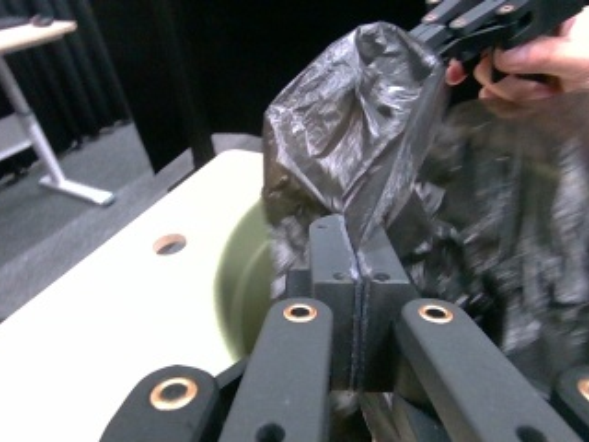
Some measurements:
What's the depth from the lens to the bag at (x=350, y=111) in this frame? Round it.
14 cm.
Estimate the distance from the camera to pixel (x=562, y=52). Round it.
Its depth is about 22 cm.
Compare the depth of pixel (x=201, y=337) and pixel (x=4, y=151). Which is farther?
It would be pixel (x=4, y=151).
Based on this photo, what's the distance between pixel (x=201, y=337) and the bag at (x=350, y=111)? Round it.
My estimate is 33 cm.
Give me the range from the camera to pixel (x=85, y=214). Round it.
About 181 cm from the camera.
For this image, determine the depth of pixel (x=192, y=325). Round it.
Its depth is about 42 cm.
